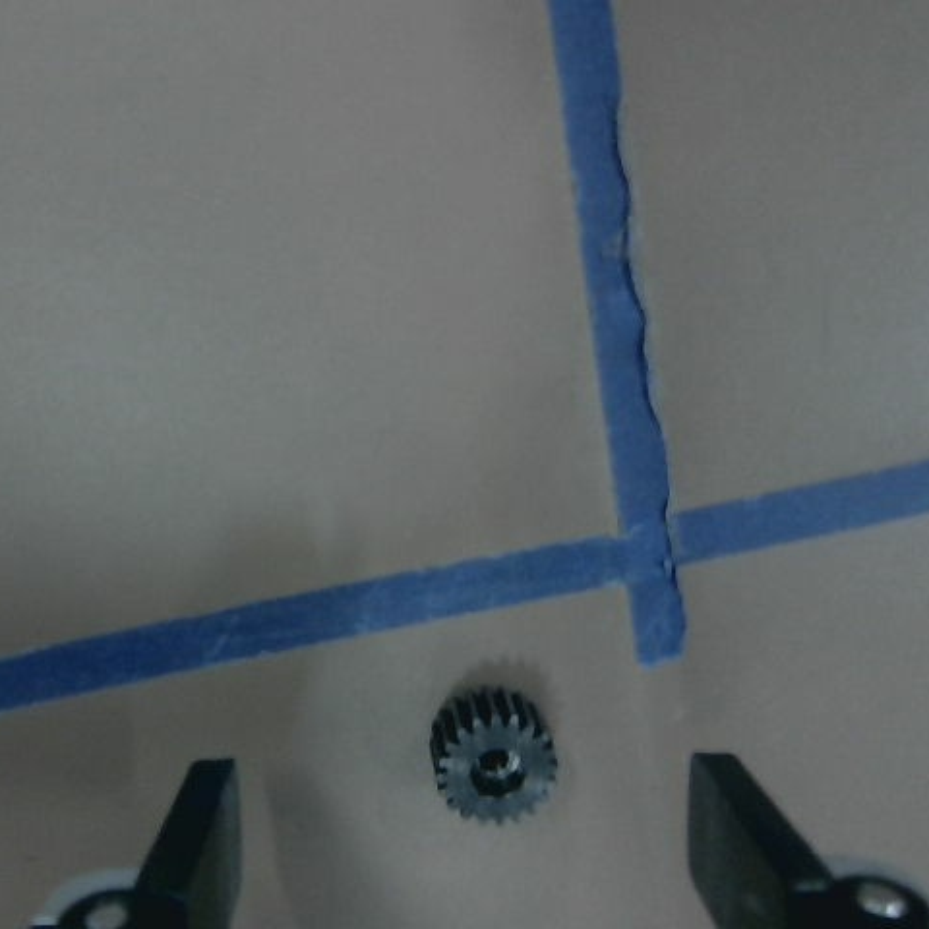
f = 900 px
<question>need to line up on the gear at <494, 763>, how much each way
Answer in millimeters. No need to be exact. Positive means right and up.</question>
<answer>6, 4</answer>
